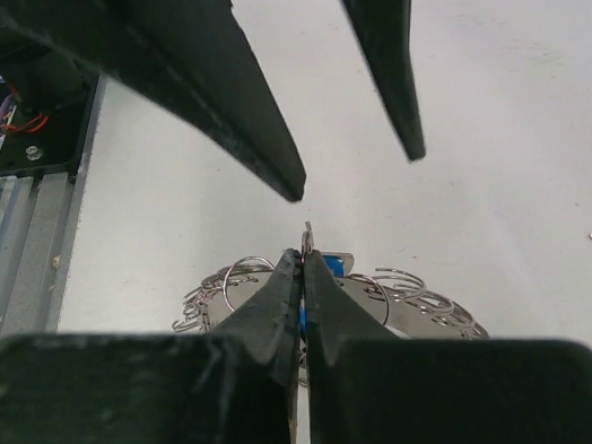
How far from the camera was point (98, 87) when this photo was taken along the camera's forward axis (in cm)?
45.7

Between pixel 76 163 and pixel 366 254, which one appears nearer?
pixel 366 254

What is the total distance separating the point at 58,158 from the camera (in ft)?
1.274

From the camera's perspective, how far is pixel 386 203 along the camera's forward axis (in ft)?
1.151

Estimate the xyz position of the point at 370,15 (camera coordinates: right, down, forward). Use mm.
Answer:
(13, -37, 77)

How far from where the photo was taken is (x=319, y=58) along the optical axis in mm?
473

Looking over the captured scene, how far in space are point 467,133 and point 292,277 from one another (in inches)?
13.18

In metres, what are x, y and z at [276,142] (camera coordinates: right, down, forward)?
(-0.005, -0.021, 0.118)

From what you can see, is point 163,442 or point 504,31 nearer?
point 163,442

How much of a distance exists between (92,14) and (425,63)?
44.6 centimetres

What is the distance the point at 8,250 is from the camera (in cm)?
34.6

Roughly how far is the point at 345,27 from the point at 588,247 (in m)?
0.349

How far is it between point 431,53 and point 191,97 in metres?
0.445

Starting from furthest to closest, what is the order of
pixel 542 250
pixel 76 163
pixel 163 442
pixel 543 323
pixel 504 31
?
pixel 504 31
pixel 76 163
pixel 542 250
pixel 543 323
pixel 163 442

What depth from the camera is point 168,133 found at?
411 millimetres

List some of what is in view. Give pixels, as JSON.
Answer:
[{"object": "blue tag", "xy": [334, 264]}]

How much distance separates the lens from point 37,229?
1.169 ft

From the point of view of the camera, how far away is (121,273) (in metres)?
0.325
